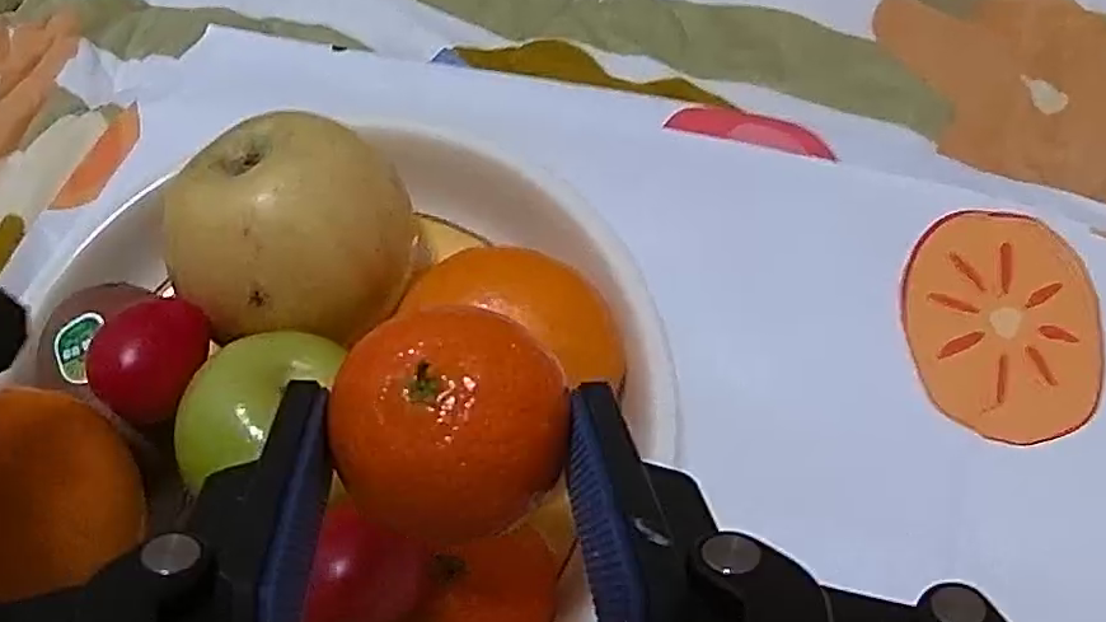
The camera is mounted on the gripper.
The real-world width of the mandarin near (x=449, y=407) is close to 1.4 inches.
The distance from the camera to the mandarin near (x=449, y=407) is 4.0 inches.
